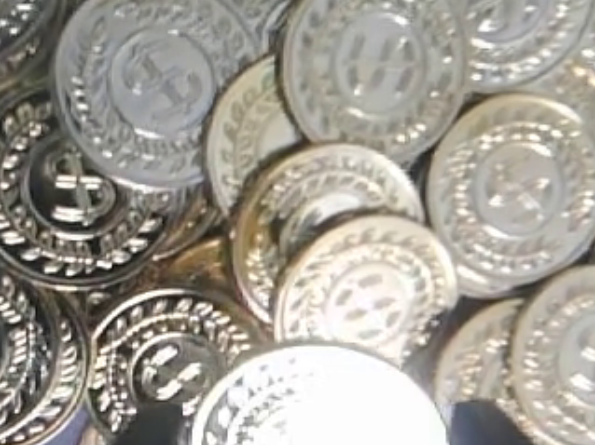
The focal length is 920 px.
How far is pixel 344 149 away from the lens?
15.3cm

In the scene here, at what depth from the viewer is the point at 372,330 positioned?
0.533ft

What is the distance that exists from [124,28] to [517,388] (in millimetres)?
93

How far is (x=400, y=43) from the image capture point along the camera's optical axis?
153 mm

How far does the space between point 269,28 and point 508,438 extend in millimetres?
80

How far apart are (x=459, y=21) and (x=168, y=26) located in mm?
49

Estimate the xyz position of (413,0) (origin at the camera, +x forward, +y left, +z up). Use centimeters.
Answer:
(15.3, -1.9, 3.7)

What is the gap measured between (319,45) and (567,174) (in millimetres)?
51

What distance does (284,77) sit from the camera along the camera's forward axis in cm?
14.9

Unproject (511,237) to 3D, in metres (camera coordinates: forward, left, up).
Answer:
(0.165, -0.039, -0.003)

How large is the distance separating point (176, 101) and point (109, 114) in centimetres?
1.1

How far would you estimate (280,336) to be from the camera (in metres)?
0.159

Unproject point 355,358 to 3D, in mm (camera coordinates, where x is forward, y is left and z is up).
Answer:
(113, -7, -17)

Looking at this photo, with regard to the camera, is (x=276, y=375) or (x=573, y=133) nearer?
(x=276, y=375)

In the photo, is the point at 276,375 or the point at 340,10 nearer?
the point at 276,375

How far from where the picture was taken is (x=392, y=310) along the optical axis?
6.38 inches

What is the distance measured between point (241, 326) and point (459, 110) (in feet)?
0.178

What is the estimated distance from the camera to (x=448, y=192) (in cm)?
16.2

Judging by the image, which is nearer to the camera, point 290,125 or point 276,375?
point 276,375

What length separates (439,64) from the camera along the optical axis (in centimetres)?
15.6

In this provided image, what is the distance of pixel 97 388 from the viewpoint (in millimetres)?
159
